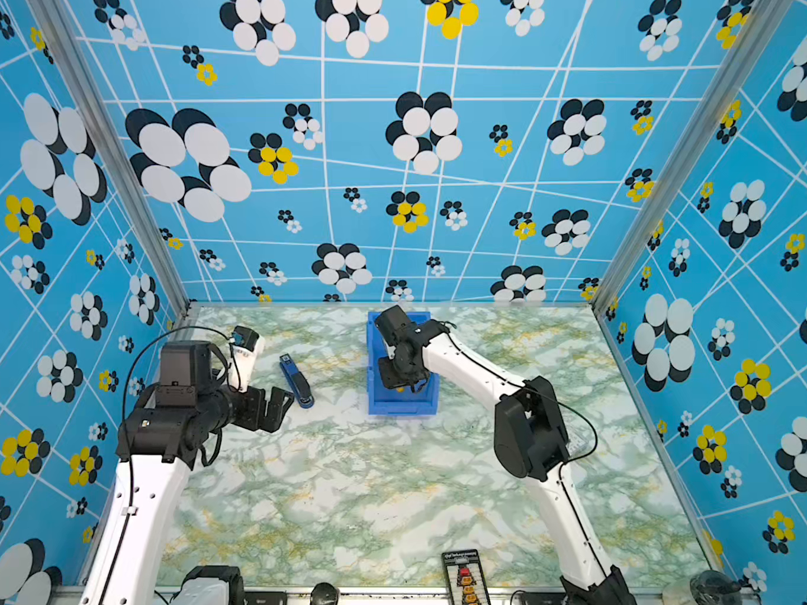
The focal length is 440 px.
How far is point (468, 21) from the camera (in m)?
0.76
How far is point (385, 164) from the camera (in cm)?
95.8
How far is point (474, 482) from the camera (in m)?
0.90
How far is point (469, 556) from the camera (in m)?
0.80
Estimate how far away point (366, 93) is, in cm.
84.8
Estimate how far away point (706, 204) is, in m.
0.88
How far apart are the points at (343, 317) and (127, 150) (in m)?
0.62
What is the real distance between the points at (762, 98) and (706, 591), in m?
0.83
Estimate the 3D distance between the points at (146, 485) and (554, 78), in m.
0.95
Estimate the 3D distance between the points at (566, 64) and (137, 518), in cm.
99.2
